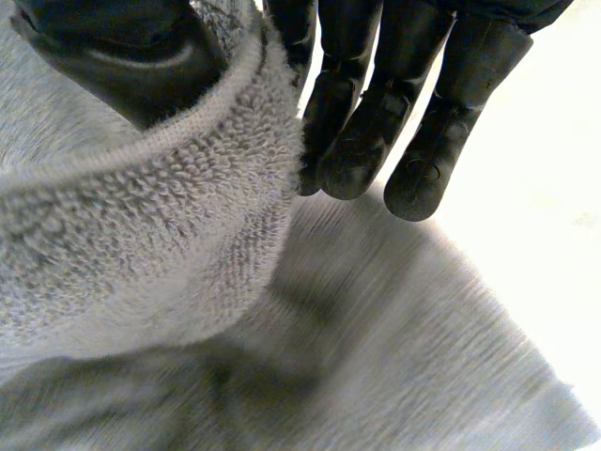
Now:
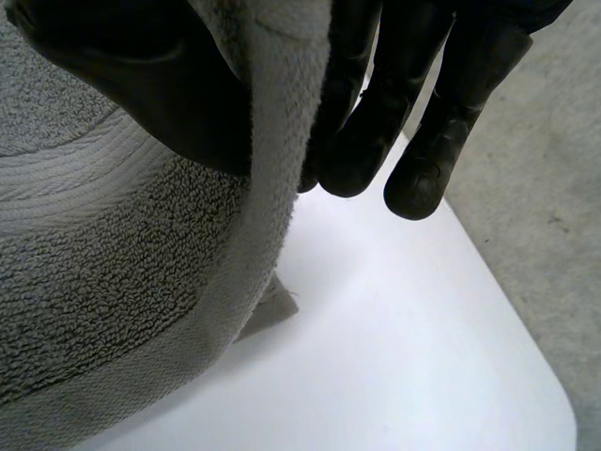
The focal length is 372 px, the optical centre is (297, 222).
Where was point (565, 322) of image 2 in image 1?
out of view
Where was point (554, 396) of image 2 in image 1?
out of view
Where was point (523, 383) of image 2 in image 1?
out of view
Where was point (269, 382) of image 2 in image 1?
out of view
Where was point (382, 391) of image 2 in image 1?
out of view
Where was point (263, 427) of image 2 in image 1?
out of view
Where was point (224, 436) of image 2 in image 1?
out of view
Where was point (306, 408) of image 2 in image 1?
out of view
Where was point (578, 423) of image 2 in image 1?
out of view
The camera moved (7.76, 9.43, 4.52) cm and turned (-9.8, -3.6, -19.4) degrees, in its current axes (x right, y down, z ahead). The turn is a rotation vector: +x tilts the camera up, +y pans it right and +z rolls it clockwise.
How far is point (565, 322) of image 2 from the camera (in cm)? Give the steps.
Match in image 1: out of view, so can't triangulate
Depth ≈ 49.6 cm
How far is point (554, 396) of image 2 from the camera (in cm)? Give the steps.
Match in image 1: out of view, so can't triangulate
Depth ≈ 46.8 cm
